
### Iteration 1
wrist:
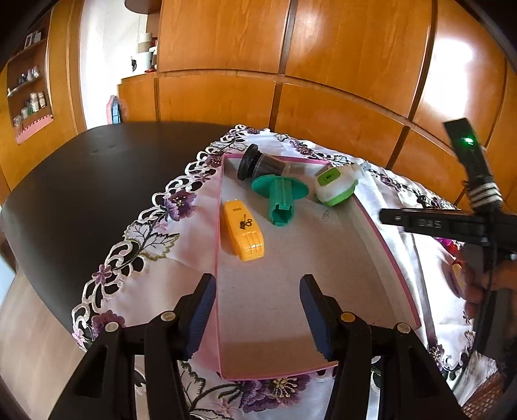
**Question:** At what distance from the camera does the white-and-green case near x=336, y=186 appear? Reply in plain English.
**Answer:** Seen from the camera, the white-and-green case near x=336, y=186 lies at a depth of 24.8 centimeters.

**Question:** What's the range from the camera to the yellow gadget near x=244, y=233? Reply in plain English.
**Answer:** The camera depth at the yellow gadget near x=244, y=233 is 18.7 centimeters.

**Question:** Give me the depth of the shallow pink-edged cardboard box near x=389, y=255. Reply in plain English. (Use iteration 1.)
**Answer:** From where the picture was taken, the shallow pink-edged cardboard box near x=389, y=255 is about 19.3 centimeters away.

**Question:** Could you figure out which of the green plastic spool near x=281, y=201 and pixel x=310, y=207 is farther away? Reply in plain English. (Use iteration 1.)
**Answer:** Looking at the green plastic spool near x=281, y=201 and pixel x=310, y=207, the one further back is pixel x=310, y=207.


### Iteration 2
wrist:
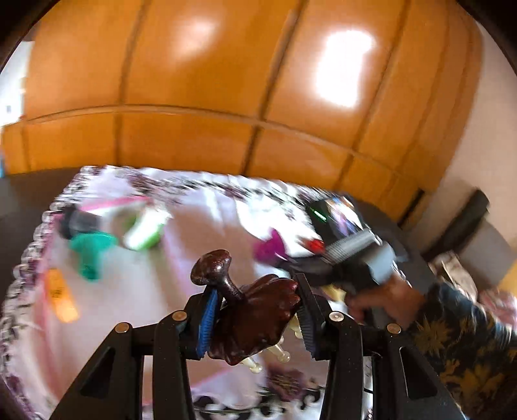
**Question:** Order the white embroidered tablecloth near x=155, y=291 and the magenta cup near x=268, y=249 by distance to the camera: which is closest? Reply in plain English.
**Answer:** Comparing the white embroidered tablecloth near x=155, y=291 and the magenta cup near x=268, y=249, the smaller distance from the camera belongs to the white embroidered tablecloth.

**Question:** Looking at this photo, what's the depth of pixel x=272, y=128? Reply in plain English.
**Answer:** Seen from the camera, pixel x=272, y=128 lies at a depth of 52.5 centimeters.

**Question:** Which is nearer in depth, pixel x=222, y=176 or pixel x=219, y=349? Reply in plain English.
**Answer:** Between pixel x=222, y=176 and pixel x=219, y=349, the one closer to the camera is pixel x=219, y=349.

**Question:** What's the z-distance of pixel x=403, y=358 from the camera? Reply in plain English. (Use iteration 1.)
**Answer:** Relative to the camera, pixel x=403, y=358 sits at a depth of 4.4 centimeters.


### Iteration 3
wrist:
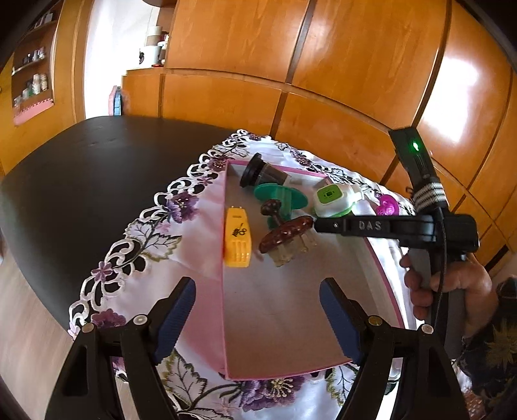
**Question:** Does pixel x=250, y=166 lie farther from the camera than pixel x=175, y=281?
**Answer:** yes

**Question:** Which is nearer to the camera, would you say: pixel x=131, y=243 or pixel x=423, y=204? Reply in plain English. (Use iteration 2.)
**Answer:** For pixel x=131, y=243 versus pixel x=423, y=204, closer to the camera is pixel x=131, y=243.

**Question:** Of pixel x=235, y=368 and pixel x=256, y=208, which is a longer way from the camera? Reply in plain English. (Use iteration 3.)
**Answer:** When pixel x=235, y=368 and pixel x=256, y=208 are compared by camera distance, the farther is pixel x=256, y=208.

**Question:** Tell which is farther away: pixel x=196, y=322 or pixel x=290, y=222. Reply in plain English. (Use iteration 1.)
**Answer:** Comparing pixel x=290, y=222 and pixel x=196, y=322, the more distant object is pixel x=290, y=222.

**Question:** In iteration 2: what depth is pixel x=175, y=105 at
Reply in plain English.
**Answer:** The distance between the lens and pixel x=175, y=105 is 40.2 centimeters.

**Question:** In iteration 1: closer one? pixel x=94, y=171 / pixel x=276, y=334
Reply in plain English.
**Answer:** Of pixel x=94, y=171 and pixel x=276, y=334, the one in front from the camera's view is pixel x=276, y=334.

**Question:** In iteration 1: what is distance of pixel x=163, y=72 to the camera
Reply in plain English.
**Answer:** From where the picture was taken, pixel x=163, y=72 is about 43.0 centimeters away.

